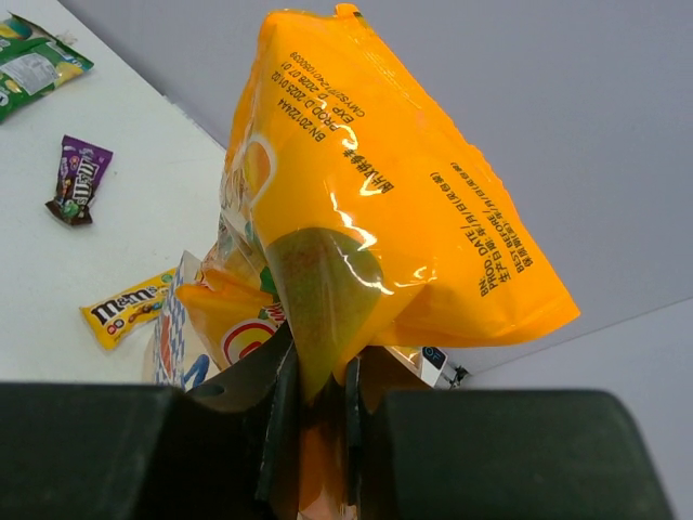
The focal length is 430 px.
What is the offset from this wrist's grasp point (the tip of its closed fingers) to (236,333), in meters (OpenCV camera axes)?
(-0.035, 0.008, 0.008)

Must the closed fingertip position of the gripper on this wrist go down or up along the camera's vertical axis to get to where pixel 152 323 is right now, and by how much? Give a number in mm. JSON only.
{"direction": "down", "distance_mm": 58}

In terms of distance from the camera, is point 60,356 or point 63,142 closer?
point 60,356

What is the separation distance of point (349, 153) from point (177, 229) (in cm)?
58.2

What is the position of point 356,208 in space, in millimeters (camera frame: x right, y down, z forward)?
(2, -13, 98)

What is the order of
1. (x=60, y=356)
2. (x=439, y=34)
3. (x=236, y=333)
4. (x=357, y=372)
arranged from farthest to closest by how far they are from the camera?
1. (x=60, y=356)
2. (x=439, y=34)
3. (x=236, y=333)
4. (x=357, y=372)

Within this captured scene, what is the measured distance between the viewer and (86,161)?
1.916 ft

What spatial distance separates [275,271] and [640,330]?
1.813 feet

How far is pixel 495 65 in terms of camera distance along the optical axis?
17.41 inches

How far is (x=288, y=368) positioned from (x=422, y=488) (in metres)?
0.062

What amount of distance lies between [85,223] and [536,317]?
605 mm

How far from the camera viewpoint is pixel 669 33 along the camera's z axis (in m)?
0.359

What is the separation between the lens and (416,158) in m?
0.105

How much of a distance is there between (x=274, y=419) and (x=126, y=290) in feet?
1.818

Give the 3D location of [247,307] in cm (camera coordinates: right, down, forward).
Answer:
(-3.6, 1.5, 15.3)

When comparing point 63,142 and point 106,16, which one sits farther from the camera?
point 106,16

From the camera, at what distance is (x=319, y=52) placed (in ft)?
0.385

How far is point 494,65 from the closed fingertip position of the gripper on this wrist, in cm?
40.5

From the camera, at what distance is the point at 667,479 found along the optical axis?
0.365m

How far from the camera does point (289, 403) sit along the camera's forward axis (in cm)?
8.5

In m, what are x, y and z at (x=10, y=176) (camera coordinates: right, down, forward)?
(-0.443, -0.119, 0.552)

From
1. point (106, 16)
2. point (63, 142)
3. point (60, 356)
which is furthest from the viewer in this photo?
point (106, 16)

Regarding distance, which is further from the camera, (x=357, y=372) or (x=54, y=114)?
(x=54, y=114)

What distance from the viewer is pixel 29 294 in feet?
1.646

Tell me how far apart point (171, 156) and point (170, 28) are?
189mm

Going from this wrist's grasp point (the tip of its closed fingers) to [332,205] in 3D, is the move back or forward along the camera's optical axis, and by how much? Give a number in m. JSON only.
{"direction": "back", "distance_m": 0.051}

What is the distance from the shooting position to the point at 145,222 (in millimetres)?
609
